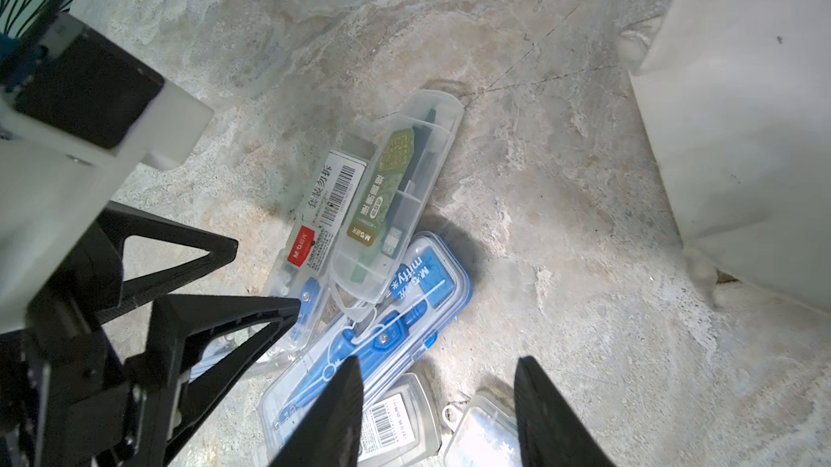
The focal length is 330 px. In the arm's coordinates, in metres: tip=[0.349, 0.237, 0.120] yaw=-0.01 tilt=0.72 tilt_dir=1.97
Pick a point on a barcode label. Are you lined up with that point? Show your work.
Barcode label: pixel (386, 424)
Spot straight below the gripper: (496, 313)
Offset right in the image ≈ -0.064 m
Offset up in the image ≈ -0.060 m
Image right, in the arm's axes = (cos(yaw), sin(yaw)) = (cos(-0.01), sin(-0.01)) = (1.000, -0.010)
Image up, in the arm's axes = (-sin(yaw), cos(yaw)) = (0.010, 1.000)
Move = offset right * image right + offset up * image up = -0.064 * (1.000, -0.010) + (-0.060) * (0.010, 1.000) = (-0.065, -0.059) m
Goal = tip + move = (0.349, 0.237) + (-0.065, -0.059) = (0.284, 0.178) m
Distance to move = sqrt((-0.065)^2 + (-0.059)^2) = 0.088 m
Lined up (within 0.02 m)? 0.088 >= 0.02, so no
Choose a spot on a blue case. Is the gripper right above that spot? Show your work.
Blue case: pixel (429, 287)
Spot straight below the gripper: (496, 313)
Offset right in the image ≈ -0.035 m
Offset up in the image ≈ 0.015 m
Image right, in the arm's axes = (cos(yaw), sin(yaw)) = (cos(-0.01), sin(-0.01)) = (1.000, -0.010)
Image up, in the arm's axes = (-sin(yaw), cos(yaw)) = (0.010, 1.000)
Move = offset right * image right + offset up * image up = -0.035 * (1.000, -0.010) + 0.015 * (0.010, 1.000) = (-0.035, 0.015) m
Goal = tip + move = (0.349, 0.237) + (-0.035, 0.015) = (0.314, 0.252) m
Distance to move = sqrt((-0.035)^2 + 0.015^2) = 0.038 m
Lined up (within 0.02 m)? 0.038 >= 0.02, so no
